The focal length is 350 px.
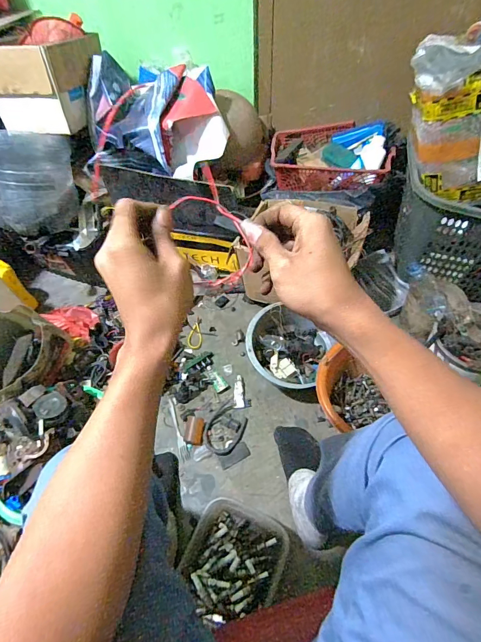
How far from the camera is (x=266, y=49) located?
1.005 meters

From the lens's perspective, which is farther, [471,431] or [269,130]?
[269,130]

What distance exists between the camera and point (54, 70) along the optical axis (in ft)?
2.708

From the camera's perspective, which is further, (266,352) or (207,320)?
(207,320)

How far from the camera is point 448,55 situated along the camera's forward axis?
73.0cm

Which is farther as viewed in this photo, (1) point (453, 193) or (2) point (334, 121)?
(2) point (334, 121)

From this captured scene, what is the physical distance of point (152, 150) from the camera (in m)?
0.865

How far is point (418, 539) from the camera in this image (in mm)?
316

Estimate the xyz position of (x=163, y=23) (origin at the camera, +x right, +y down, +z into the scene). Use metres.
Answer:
(-0.216, -0.831, 0.985)

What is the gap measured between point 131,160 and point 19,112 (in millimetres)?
320

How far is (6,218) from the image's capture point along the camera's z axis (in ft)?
3.058

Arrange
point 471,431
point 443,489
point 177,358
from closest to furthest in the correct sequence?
point 471,431 → point 443,489 → point 177,358

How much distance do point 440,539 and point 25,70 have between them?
1134 millimetres

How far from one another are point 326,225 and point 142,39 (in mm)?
1092

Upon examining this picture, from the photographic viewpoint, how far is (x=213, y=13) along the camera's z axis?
0.951 metres

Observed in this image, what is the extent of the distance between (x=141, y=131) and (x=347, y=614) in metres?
0.972

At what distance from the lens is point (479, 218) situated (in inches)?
31.95

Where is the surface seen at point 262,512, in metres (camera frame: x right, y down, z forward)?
(0.045, 0.396, 0.730)

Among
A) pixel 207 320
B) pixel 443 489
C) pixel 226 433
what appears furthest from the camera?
pixel 207 320

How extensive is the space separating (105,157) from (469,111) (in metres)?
0.860

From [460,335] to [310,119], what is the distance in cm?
79.4

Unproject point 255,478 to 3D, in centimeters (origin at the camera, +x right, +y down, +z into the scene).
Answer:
(3.3, 35.2, 78.8)

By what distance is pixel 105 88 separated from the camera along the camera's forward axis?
90.6 cm
